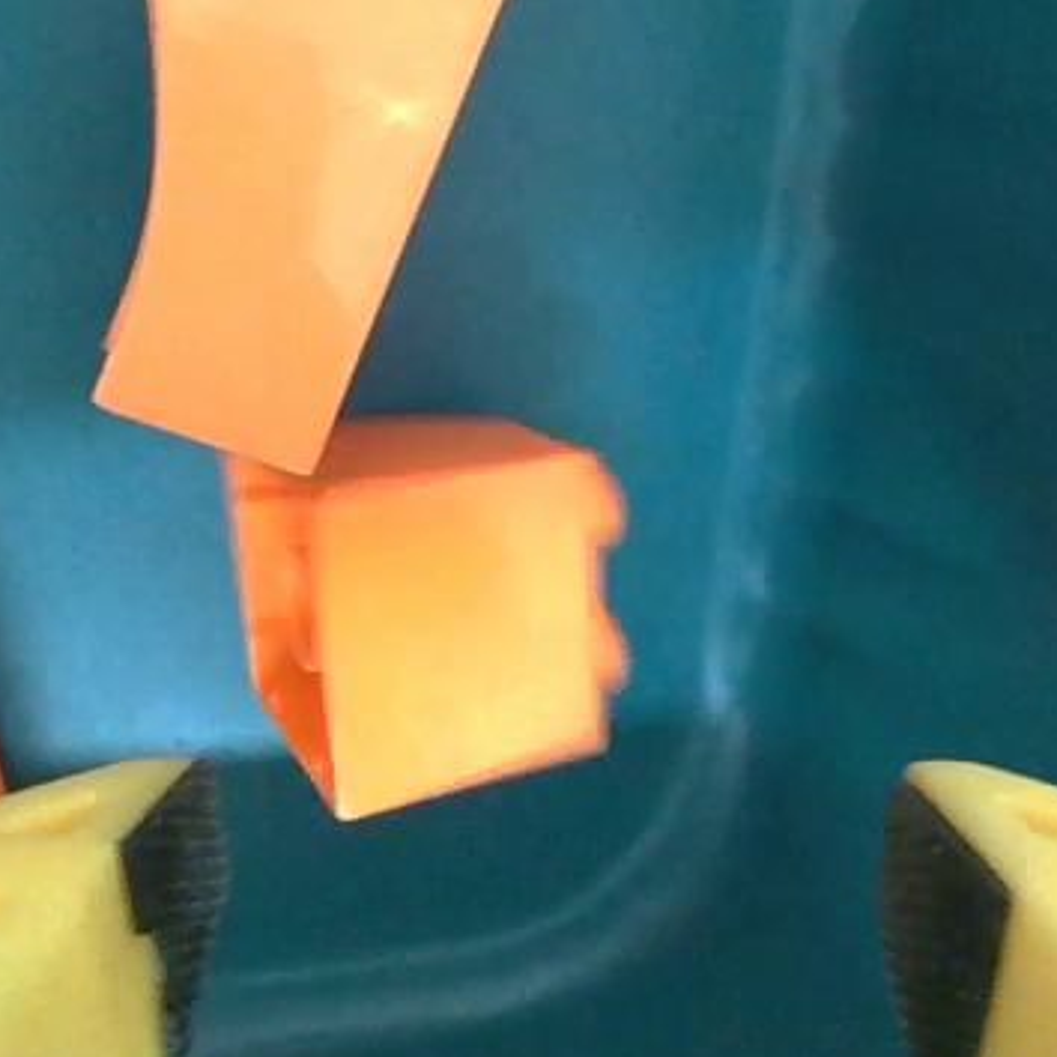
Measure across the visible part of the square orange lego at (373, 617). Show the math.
Physical span ≈ 3.9 cm
Edge pixels: (245, 634), (601, 588)
Span in the image = √((601 − 245)² + (634 − 588)²) = 359 px
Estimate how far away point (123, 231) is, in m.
0.12
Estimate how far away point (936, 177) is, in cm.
13.0
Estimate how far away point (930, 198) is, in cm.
13.1
